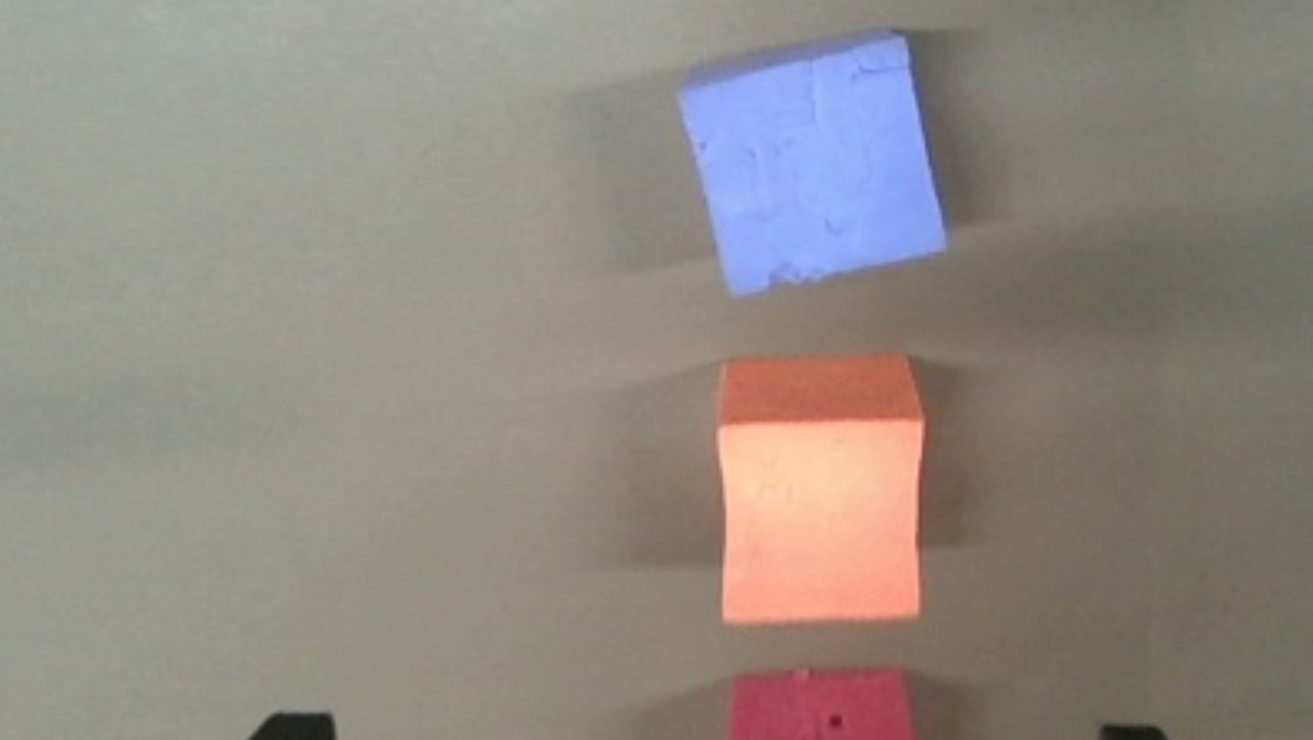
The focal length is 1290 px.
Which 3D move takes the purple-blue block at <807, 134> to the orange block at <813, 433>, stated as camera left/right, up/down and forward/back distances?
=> Right: 0.2 cm, down: 8.2 cm, forward: 2.6 cm.
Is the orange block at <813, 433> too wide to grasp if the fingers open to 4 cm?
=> Yes.
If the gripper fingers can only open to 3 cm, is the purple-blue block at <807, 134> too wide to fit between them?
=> Yes.
